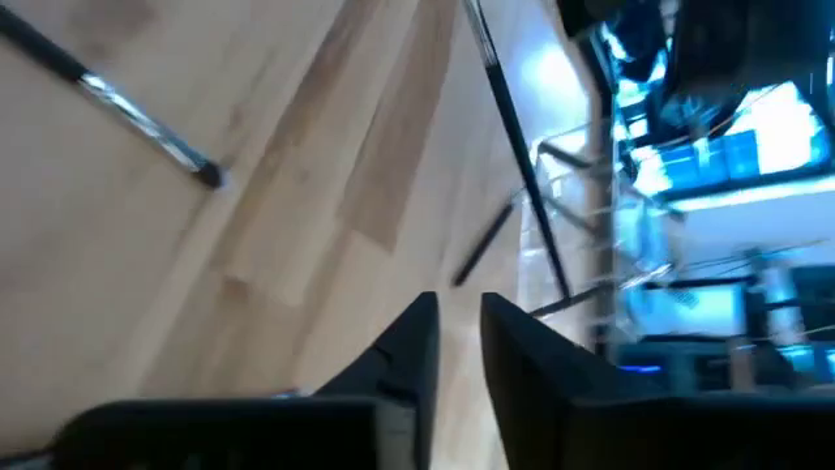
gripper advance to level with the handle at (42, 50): 4.1 cm
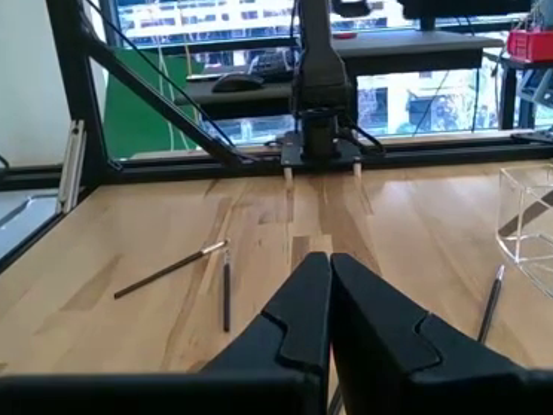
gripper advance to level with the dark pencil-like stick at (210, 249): 38.4 cm
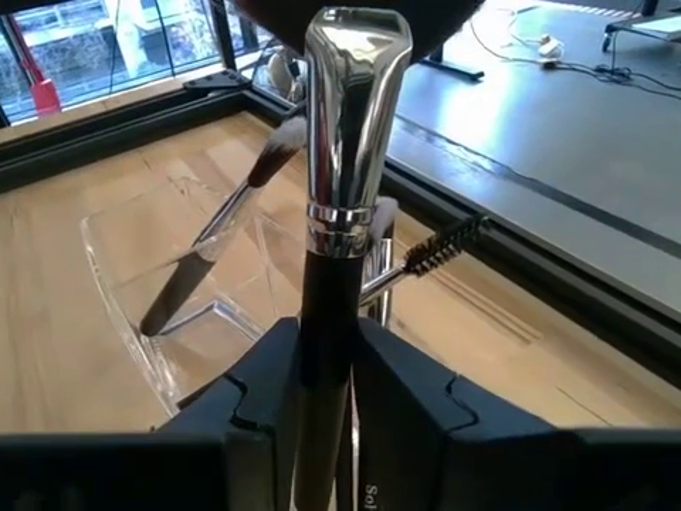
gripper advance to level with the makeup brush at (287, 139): 6.8 cm
